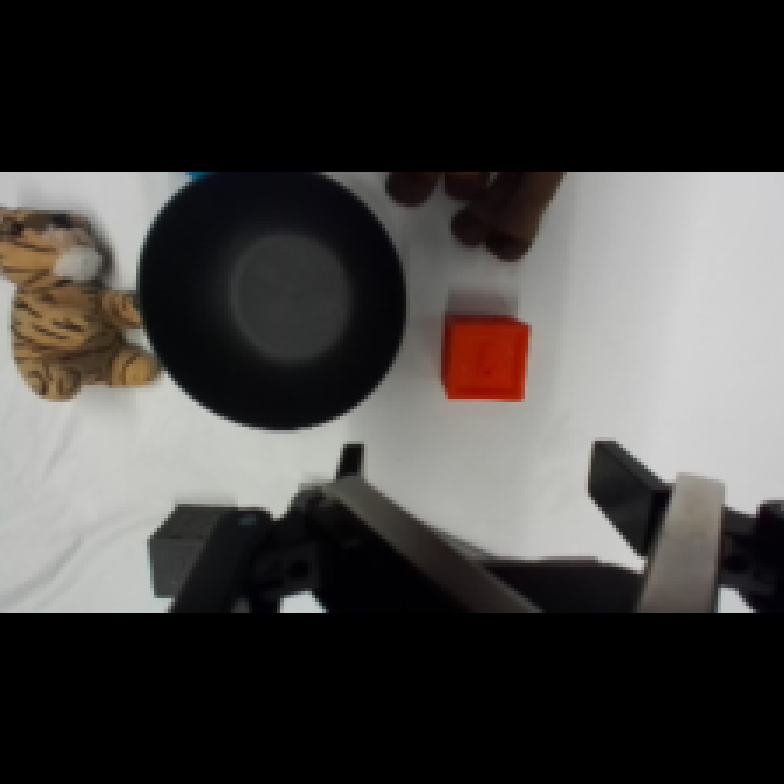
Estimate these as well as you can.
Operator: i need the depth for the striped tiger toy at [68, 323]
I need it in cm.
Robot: 27.5 cm
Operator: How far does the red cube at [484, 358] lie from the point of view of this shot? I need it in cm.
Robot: 30.1 cm
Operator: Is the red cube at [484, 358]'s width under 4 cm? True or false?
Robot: False
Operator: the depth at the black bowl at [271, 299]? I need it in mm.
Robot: 334 mm
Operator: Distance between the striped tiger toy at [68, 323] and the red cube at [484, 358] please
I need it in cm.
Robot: 27.8 cm
